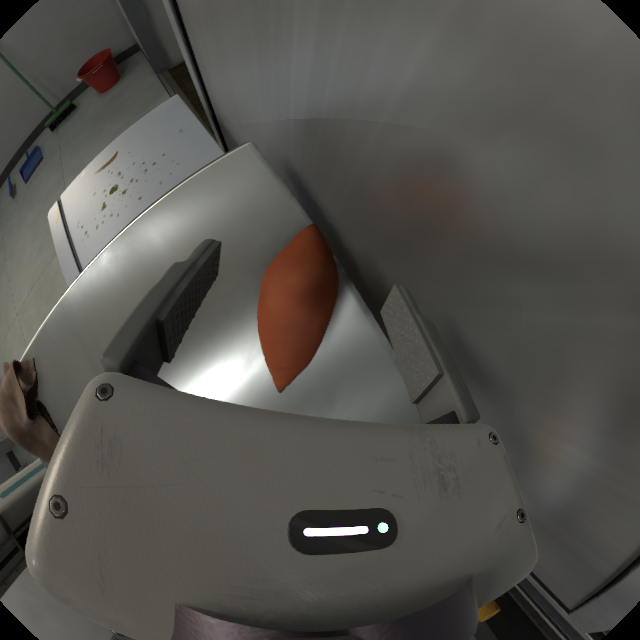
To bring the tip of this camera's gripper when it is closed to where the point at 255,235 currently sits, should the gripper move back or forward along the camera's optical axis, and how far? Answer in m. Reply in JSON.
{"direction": "forward", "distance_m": 0.092}

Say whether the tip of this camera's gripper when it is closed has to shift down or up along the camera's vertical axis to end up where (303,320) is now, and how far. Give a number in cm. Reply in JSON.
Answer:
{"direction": "down", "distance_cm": 2.4}

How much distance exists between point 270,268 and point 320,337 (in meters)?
0.068

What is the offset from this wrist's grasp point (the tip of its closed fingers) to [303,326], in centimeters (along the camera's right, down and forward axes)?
(-0.5, 2.9, 4.5)

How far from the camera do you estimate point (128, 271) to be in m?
0.222

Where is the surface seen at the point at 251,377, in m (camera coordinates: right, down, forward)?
(-0.068, 0.057, 0.243)

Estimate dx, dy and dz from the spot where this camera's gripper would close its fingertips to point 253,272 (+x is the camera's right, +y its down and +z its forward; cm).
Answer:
(-5.7, -2.2, 9.4)

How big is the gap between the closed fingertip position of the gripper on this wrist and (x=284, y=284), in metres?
0.046

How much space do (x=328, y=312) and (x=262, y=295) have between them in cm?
5.4

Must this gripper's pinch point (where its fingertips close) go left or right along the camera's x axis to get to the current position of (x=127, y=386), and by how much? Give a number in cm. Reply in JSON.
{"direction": "left", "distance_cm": 3.0}

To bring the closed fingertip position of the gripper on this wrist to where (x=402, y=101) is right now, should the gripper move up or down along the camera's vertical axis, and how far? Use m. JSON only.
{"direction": "up", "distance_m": 0.070}

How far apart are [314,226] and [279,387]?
14.4cm

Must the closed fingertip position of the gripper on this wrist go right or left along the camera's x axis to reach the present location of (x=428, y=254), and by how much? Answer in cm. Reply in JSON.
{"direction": "right", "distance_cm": 7.4}

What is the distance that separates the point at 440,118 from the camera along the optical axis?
0.070 metres

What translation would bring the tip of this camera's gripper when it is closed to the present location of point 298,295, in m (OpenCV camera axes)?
(-0.008, 0.006, 0.040)

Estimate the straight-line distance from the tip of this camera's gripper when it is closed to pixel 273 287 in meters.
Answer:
0.053

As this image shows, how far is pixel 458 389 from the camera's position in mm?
86

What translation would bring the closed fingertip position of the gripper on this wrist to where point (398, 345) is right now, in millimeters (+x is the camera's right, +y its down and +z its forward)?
(48, 37, -16)

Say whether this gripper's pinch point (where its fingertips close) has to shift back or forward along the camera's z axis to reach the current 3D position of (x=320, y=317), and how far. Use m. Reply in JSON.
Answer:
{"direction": "forward", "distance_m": 0.050}

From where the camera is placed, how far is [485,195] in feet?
0.257
